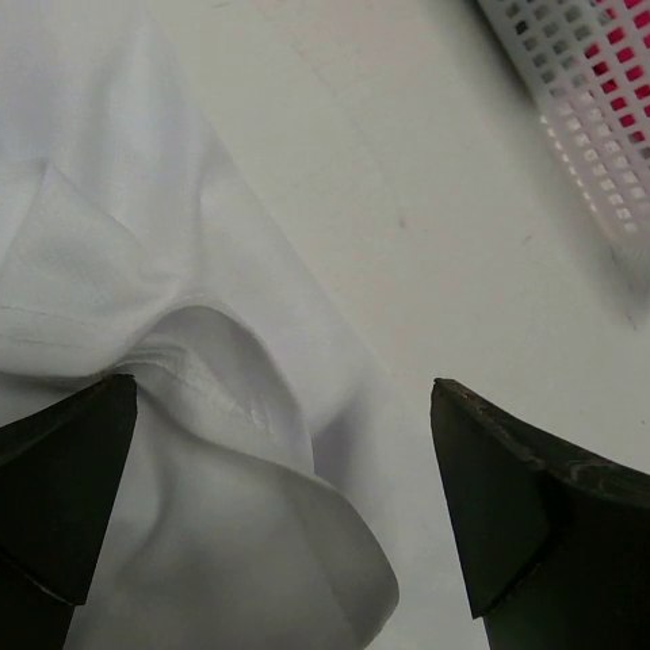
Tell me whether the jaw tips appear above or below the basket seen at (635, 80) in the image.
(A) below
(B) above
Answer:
(A) below
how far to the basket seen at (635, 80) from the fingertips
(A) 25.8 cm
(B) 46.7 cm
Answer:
(A) 25.8 cm
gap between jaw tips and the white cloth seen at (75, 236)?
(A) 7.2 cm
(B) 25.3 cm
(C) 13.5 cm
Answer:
(A) 7.2 cm
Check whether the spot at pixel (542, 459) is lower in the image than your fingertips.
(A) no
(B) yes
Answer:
(B) yes
